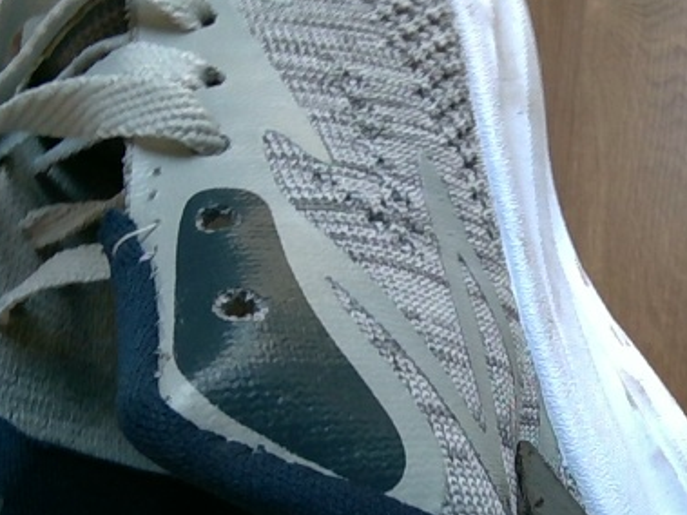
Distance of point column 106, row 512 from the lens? 11 cm
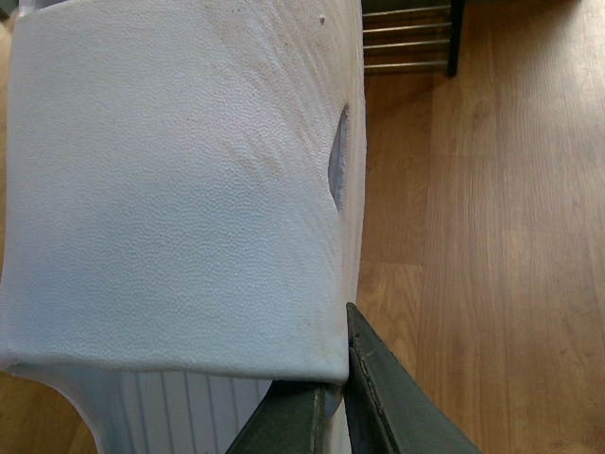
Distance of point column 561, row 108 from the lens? 61 cm
